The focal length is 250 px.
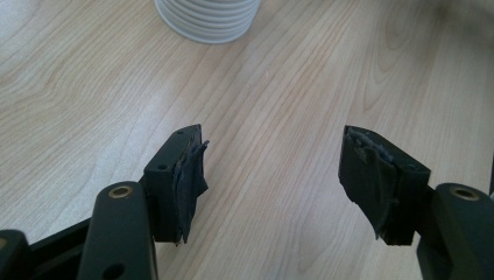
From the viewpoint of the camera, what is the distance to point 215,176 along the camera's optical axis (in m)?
0.149

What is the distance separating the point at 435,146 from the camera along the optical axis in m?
0.206

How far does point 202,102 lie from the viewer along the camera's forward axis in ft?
0.529

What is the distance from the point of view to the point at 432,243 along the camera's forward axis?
6.6 cm

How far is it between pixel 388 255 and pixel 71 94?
218 millimetres

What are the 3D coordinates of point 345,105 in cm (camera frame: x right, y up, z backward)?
(7.5, 2.6, -19.3)

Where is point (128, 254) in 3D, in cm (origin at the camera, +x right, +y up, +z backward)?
(-2.3, -2.2, -5.0)

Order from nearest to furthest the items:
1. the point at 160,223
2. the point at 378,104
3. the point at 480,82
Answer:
the point at 160,223, the point at 378,104, the point at 480,82

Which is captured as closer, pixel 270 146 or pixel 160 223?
pixel 160 223

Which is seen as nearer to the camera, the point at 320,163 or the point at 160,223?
the point at 160,223

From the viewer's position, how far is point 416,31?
0.246 m

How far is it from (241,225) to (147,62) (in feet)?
0.379

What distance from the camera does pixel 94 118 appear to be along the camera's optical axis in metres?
0.141

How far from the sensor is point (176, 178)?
0.072 meters

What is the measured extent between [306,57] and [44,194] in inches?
7.34

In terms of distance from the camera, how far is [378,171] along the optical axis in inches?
3.14

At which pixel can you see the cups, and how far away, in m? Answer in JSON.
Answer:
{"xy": [206, 19], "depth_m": 0.155}
